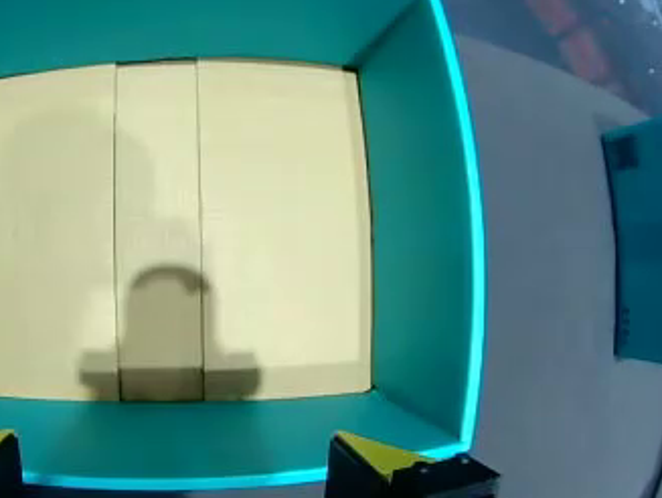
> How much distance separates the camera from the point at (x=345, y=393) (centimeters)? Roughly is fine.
35 cm.
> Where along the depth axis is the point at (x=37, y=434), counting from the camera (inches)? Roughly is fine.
8 in.
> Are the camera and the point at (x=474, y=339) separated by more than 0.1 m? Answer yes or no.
Yes.
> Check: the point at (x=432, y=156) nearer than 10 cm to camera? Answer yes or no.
No.
